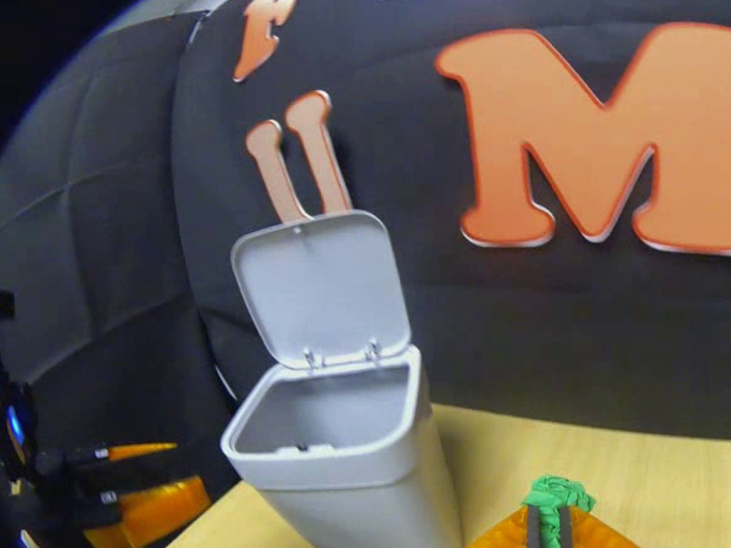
Input: Is the spot at (x=666, y=69) nearer to the point the photo was taken from than the spot at (x=611, y=251)? Format: JSON
Output: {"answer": true}
Input: Length of the straight line joining the spot at (x=727, y=380) and the spot at (x=271, y=282) in centimeters? Format: JSON
Output: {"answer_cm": 60.0}
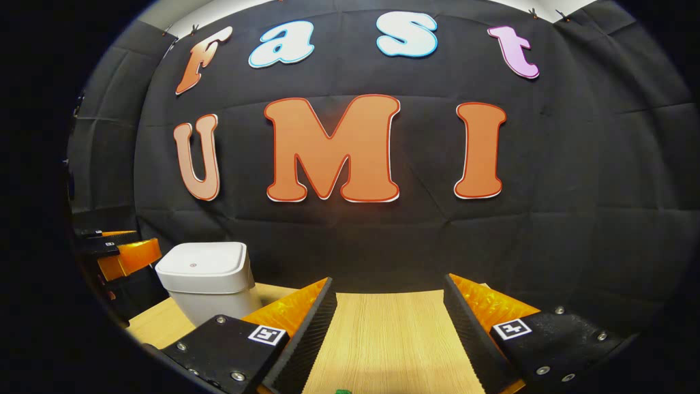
Input: Length of the straight line joining the spot at (x=301, y=84) and the spot at (x=363, y=157) in centimeters? Format: JSON
Output: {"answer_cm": 29.1}
